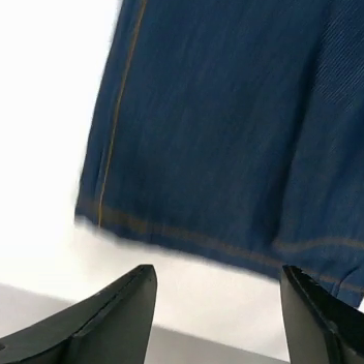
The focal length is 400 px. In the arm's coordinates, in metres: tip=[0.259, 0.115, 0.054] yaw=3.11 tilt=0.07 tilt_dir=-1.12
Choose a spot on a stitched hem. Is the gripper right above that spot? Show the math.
Stitched hem: at (229, 249)
Where the gripper would land: (222, 197)
Offset right in the image ≈ 0.002 m
Offset up in the image ≈ -0.035 m
Image right, in the arm's axes = (cos(yaw), sin(yaw)) = (cos(3.11), sin(3.11)) = (-1.000, 0.032)
Image up, in the arm's axes = (-sin(yaw), cos(yaw)) = (-0.032, -1.000)
Move = offset right × image right + offset up × image up = 0.002 × (-1.000, 0.032) + (-0.035) × (-0.032, -1.000) = (-0.001, 0.035) m
New position = tip + move = (0.259, 0.115) + (-0.001, 0.035) = (0.258, 0.150) m
Length of the move = √((-0.001)² + 0.035²) = 0.035 m
Lined up (within 0.02 m)? 0.035 ≥ 0.02, so no
